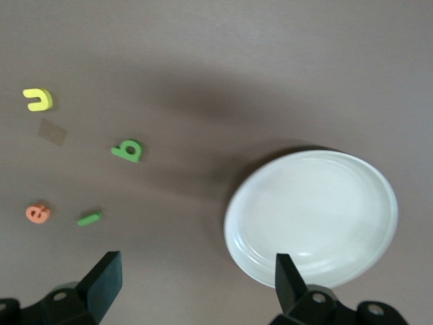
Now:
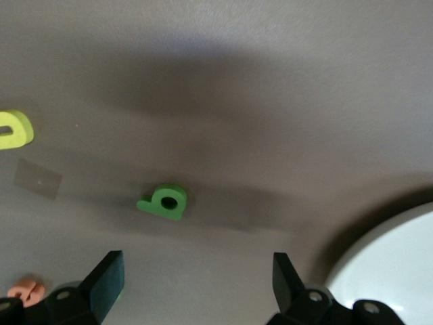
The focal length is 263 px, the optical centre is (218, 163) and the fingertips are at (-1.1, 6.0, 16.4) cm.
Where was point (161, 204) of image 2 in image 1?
[125, 150]
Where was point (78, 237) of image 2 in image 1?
[73, 173]
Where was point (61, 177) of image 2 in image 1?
[66, 131]
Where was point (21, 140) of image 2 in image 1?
[45, 106]
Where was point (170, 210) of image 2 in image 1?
[130, 155]
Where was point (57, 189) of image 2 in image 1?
[63, 139]
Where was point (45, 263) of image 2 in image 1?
[51, 191]
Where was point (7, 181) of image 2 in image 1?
[33, 132]
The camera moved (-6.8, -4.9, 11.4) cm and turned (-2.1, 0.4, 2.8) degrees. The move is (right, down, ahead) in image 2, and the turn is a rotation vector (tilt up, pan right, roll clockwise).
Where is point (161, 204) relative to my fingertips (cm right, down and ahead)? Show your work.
Same point in image 1: (125, 150)
Lens distortion: small
With the camera's turn undone = (125, 150) rotated by (2.1, -0.4, -2.8) degrees = (122, 145)
Shift in y = 145 − 204 = -59 px
Pixels from centre = 145 − 163 = -18 px
Depth = (focal length × move down − pixels from centre × move ahead) ÷ shift = (263 × (-4.9) − (-18) × 11.4) ÷ (-59) = (-1288.7 − (-205.2)) ÷ (-59) = -1083.5 ÷ (-59) = 18.4 cm
Right of the camera = (x − centre x) × depth ÷ focal length = (161 − 218) × 18.4 ÷ 263 = -4.0 cm
Down from the camera = (y − centre y) × depth ÷ focal length = (204 − 163) × 18.4 ÷ 263 = 2.9 cm
Offset = (right, down, depth) − fingertips = (-4.0, 2.9, 18.4) − (-1.1, 6.0, 16.4) = (-2.9, -3.1, 2.0) cm
Between the fingers? no
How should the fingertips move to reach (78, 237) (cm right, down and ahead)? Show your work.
Same point in image 1: (73, 173)
Lens distortion: small
With the camera's turn undone = (73, 173) rotated by (2.1, -0.4, -2.8) degrees = (71, 171)
Shift in y = 171 − 237 = -66 px
Pixels from centre = 171 − 163 = 8 px
Depth = (focal length × move down − pixels from centre × move ahead) ÷ shift = (263 × (-4.9) − 8 × 11.4) ÷ (-66) = (-1288.7 − 91.2) ÷ (-66) = -1379.9 ÷ (-66) = 20.9 cm
Right of the camera ≈ -11.3 cm
Down from the camera ≈ 6.0 cm
Offset = (right, down, depth) − fingertips = (-11.3, 6.0, 20.9) − (-1.1, 6.0, 16.4) = (-10.2, 0.0, 4.5) cm
Between the fingers? no
